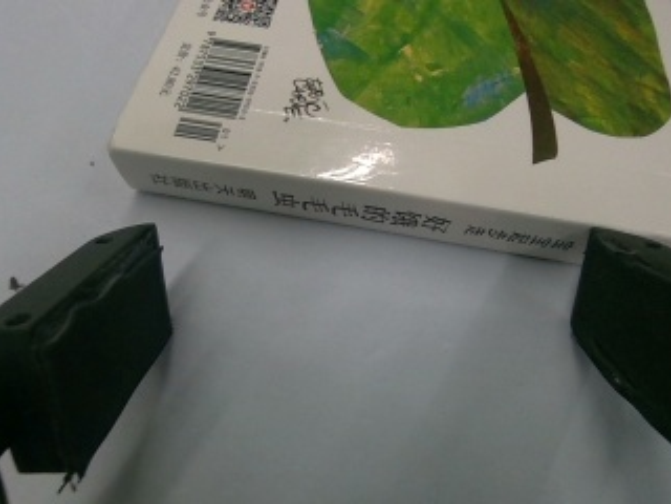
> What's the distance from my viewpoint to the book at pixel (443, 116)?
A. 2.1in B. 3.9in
B. 3.9in
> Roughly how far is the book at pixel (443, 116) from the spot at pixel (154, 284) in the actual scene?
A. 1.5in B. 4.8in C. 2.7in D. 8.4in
C. 2.7in
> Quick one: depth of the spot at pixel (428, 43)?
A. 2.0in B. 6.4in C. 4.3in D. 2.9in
C. 4.3in
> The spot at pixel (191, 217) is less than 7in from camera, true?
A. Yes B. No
A. Yes
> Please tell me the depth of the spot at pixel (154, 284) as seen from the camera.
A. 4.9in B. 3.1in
B. 3.1in
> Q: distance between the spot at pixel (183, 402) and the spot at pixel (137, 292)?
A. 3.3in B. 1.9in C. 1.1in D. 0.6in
C. 1.1in
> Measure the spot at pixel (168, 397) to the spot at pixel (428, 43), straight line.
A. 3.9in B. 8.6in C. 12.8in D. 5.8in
A. 3.9in
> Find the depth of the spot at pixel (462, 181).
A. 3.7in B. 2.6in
A. 3.7in
